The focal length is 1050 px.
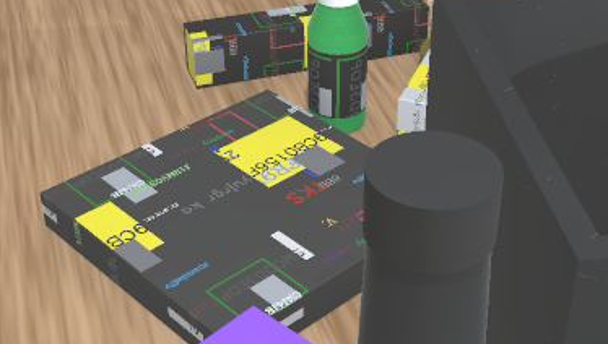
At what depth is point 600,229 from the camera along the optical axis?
571 millimetres

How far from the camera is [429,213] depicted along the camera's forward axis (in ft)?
0.696

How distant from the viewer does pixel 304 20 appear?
0.849m

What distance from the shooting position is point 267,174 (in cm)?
69.8

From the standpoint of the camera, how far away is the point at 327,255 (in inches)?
24.70

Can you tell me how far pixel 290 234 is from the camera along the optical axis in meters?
0.645

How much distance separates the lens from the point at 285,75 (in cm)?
86.2

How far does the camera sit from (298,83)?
85.1 cm

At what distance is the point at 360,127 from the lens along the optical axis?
79.2 cm
